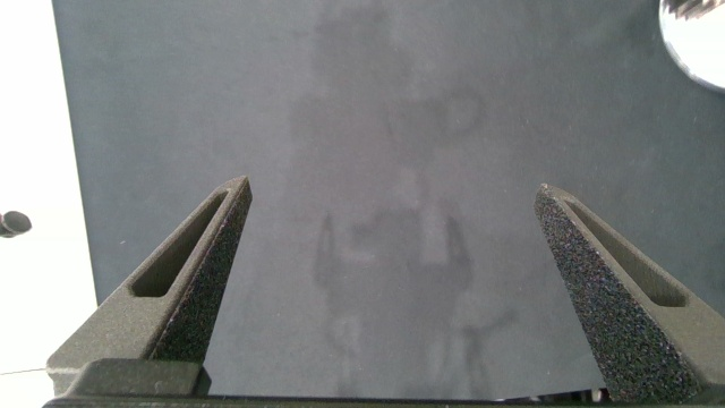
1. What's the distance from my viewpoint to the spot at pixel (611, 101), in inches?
12.1 in
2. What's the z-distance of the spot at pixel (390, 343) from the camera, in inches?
12.5 in
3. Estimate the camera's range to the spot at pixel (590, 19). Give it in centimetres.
30.7 cm
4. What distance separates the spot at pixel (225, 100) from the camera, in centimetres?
32.4 cm
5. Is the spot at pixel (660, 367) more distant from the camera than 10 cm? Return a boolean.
false
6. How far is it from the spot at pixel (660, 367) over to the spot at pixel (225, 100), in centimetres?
33.4 cm
